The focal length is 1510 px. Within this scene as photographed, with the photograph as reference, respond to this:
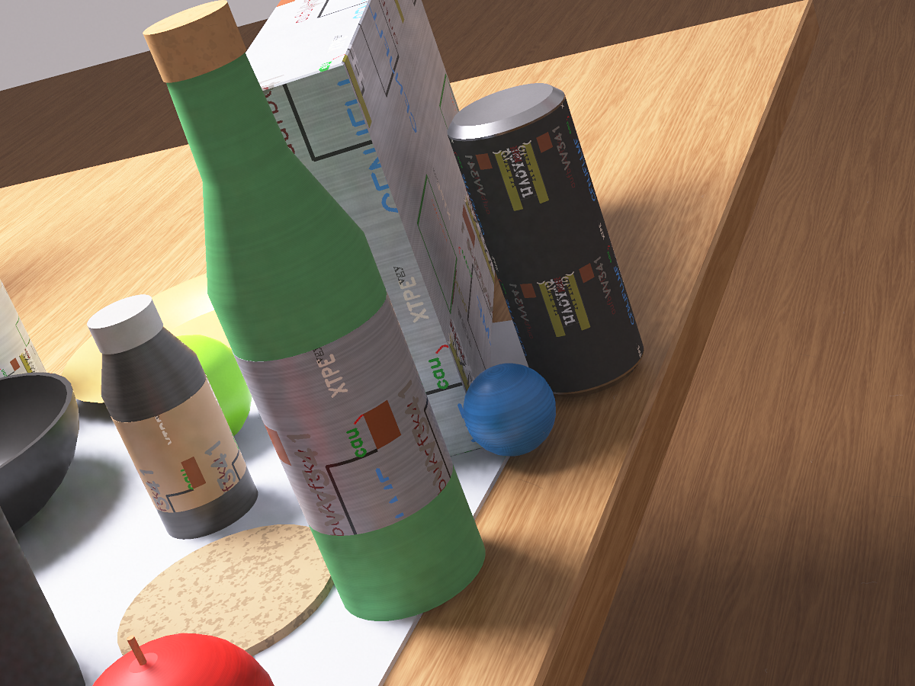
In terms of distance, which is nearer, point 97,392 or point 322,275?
point 322,275

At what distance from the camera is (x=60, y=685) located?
56.7cm

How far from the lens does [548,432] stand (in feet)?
2.100

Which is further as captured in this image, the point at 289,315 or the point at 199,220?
the point at 199,220

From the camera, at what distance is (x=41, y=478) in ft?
2.364

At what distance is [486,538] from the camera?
603mm

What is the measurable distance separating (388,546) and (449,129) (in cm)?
19.3

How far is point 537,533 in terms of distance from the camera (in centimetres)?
59.4

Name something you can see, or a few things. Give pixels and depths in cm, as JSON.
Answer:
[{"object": "can", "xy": [547, 238], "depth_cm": 64.3}]

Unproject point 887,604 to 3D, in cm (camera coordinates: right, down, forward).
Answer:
(43.0, 26.2, 150.7)

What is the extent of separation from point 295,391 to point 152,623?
0.149 metres

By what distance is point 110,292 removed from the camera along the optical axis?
1057mm

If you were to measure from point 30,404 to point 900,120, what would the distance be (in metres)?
2.146

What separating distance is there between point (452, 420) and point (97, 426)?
0.265 meters

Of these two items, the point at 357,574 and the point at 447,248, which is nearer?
the point at 357,574

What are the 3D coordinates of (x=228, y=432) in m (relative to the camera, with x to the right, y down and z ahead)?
(-0.104, 0.041, 0.682)

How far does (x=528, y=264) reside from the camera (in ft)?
2.133

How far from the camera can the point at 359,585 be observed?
1.855 ft
